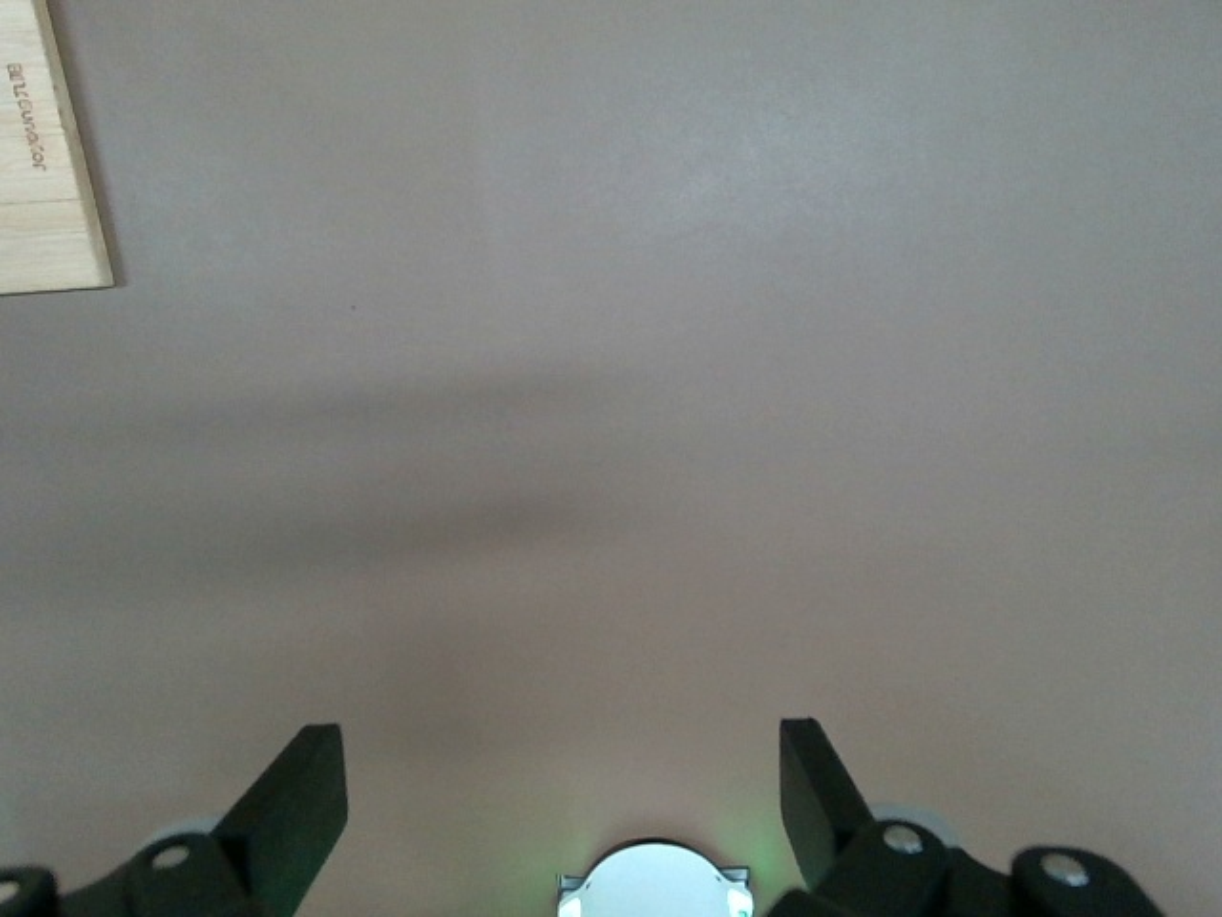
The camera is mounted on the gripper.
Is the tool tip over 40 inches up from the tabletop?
no
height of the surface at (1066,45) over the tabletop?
around 0.0 inches
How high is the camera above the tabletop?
around 23.3 inches
